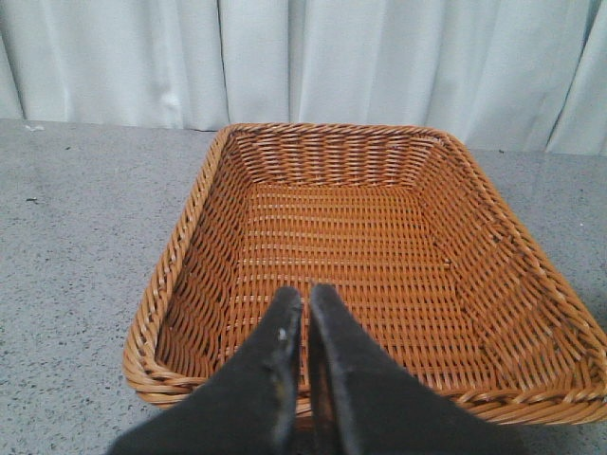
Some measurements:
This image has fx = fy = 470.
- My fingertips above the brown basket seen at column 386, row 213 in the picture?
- No.
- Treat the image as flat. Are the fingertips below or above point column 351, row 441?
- Above.
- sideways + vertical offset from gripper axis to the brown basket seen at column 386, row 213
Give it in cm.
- 8.3 cm right, then 8.8 cm down.
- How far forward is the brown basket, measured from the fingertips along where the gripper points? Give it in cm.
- 31.5 cm.
